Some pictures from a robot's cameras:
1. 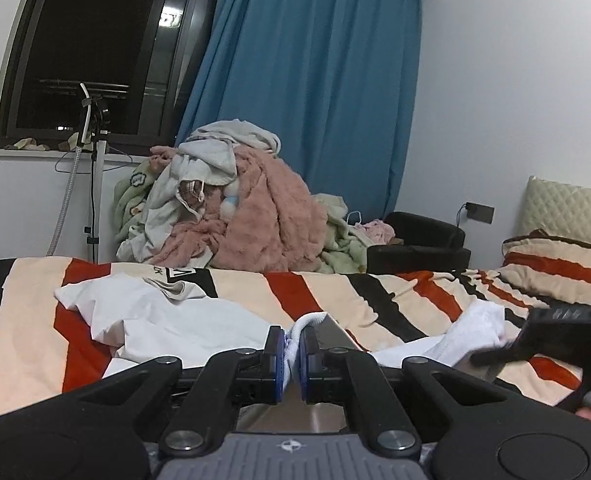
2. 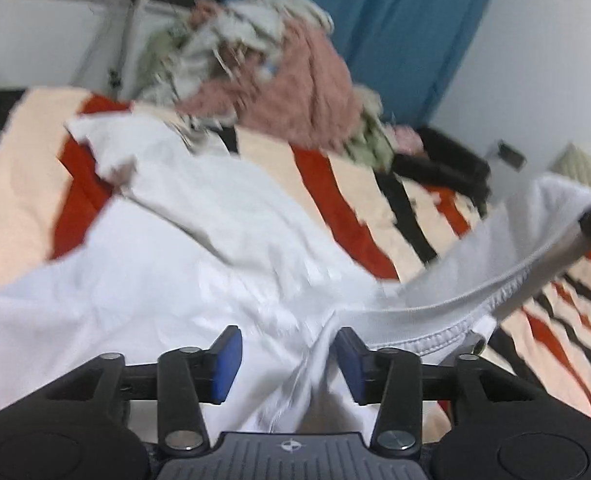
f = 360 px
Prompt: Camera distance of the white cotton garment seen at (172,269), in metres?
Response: It's 0.31 metres away.

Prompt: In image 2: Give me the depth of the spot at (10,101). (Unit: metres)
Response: I'd estimate 0.41 metres.

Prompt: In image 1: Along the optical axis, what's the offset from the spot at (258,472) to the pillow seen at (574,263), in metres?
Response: 1.04 metres more distance.

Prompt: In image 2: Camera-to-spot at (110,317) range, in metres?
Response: Approximately 0.24 metres.

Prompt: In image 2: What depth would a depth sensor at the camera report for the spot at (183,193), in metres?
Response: Somewhere near 0.38 metres.

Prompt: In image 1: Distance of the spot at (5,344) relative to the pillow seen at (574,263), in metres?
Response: It comes to 1.63 metres.

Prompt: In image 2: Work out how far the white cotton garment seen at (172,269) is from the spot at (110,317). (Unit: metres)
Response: Somewhere around 0.08 metres.

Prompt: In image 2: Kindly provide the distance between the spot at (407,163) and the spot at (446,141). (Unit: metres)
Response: About 0.72 metres.

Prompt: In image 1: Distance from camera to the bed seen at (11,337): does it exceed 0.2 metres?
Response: Yes

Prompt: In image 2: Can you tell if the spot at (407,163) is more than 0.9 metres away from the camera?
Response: Yes

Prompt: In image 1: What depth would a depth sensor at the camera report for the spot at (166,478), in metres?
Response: 0.05 metres or so.

